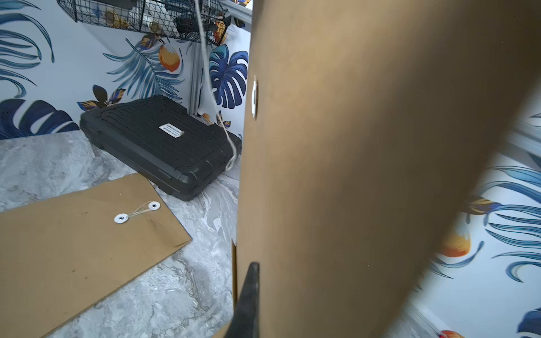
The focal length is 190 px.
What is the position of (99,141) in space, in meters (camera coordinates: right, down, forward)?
(-0.433, -0.059, 0.504)

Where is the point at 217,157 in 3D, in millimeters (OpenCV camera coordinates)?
(-127, -20, 541)

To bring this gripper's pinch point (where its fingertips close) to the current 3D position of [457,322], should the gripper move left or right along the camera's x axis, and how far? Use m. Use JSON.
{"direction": "right", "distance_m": 0.450}

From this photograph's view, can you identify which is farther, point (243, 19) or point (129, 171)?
point (243, 19)

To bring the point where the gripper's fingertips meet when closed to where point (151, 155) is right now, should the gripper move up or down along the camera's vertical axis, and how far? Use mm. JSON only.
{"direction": "up", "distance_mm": 73}

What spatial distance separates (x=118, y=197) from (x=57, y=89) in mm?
356

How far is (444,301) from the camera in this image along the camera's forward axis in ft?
1.445

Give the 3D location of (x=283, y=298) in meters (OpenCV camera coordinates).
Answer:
(0.008, 0.048, 0.073)

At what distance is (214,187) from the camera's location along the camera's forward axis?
554 millimetres

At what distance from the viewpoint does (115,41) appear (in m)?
0.547

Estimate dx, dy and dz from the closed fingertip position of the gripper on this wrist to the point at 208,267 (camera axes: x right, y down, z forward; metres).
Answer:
(-0.111, 0.144, 0.293)

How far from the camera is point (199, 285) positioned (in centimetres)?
35.7

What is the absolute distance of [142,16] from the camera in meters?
0.437

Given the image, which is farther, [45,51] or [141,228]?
[45,51]

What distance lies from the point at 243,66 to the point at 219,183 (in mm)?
381

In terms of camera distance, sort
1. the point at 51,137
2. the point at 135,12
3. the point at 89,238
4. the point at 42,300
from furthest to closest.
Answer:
1. the point at 51,137
2. the point at 135,12
3. the point at 89,238
4. the point at 42,300

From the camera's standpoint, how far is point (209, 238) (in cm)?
43.5

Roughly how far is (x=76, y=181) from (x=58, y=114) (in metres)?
0.261

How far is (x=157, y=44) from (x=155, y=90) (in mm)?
148

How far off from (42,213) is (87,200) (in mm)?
66

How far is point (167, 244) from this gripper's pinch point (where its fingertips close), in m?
0.369

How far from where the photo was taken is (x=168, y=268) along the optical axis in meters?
0.363

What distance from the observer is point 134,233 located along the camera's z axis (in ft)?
1.268

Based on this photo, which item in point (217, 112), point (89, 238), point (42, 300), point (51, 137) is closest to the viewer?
point (42, 300)

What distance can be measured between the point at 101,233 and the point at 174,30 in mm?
486

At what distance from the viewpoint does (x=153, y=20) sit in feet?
1.506

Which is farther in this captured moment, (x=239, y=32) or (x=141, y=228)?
(x=239, y=32)
